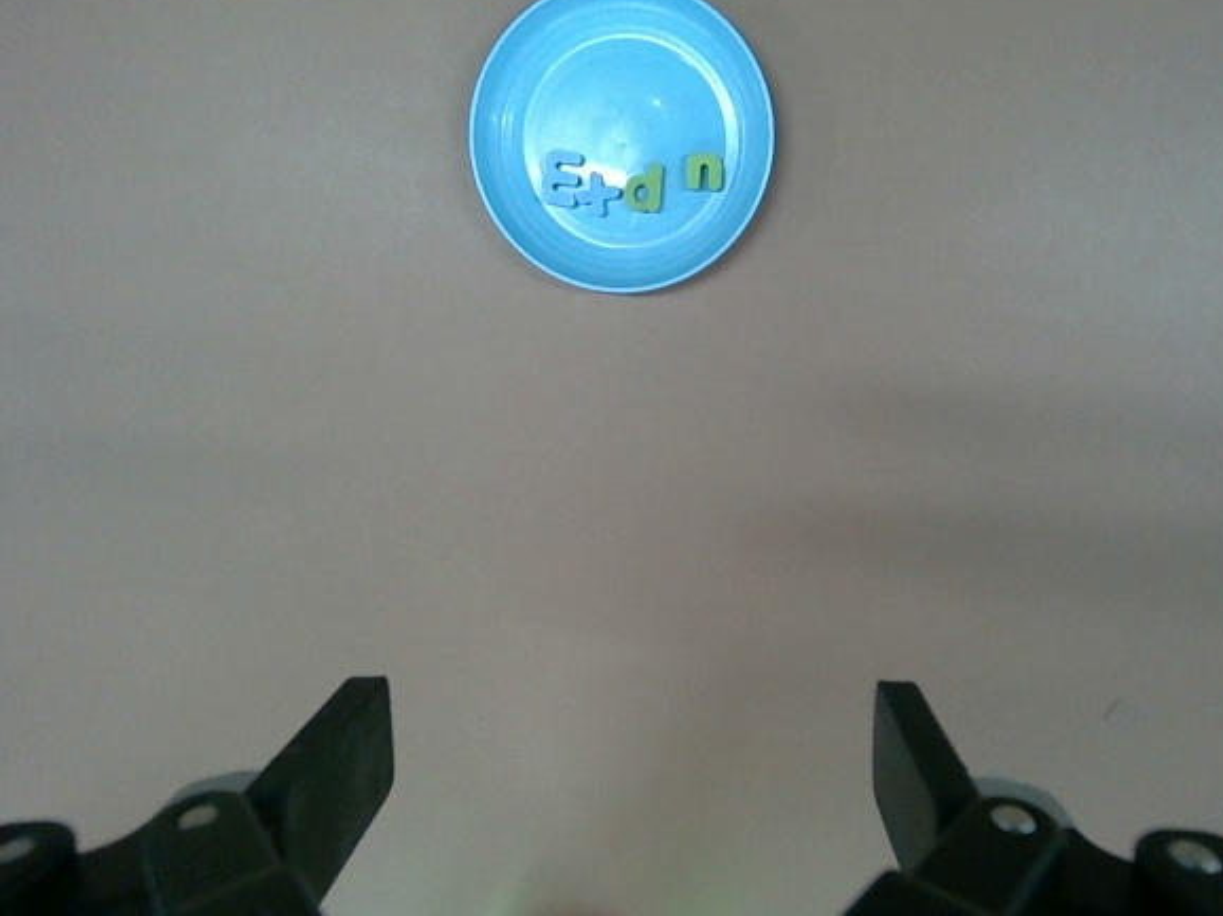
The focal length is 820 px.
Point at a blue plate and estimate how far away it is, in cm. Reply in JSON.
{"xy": [508, 155], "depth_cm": 54.9}
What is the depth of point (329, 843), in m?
0.126
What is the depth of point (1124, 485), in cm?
58.4
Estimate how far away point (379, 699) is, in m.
0.145
